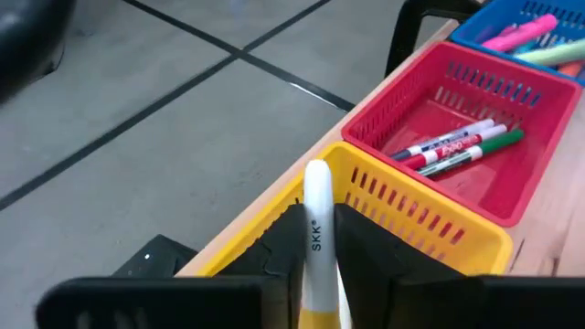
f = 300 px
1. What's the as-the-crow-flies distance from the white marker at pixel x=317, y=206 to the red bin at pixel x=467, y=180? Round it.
19cm
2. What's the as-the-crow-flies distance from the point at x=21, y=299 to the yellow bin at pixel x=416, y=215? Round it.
141cm
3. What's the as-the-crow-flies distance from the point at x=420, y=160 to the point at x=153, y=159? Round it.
141cm
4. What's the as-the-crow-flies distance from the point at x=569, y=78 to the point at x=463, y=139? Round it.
8cm
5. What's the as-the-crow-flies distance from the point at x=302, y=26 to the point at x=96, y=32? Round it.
160cm
